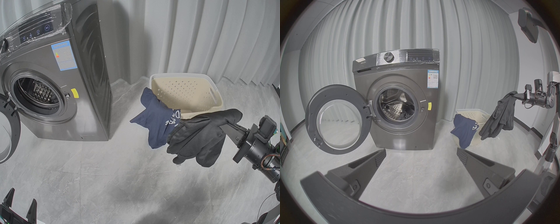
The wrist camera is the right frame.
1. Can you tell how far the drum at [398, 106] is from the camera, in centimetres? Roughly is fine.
About 84 centimetres.
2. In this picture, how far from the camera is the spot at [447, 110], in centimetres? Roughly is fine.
About 115 centimetres.
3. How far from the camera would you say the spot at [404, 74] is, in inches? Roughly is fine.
About 16 inches.
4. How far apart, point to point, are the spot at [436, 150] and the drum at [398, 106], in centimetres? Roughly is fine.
About 63 centimetres.
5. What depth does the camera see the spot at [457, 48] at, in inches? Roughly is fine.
About 29 inches.
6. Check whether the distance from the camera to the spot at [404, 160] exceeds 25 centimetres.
Yep.
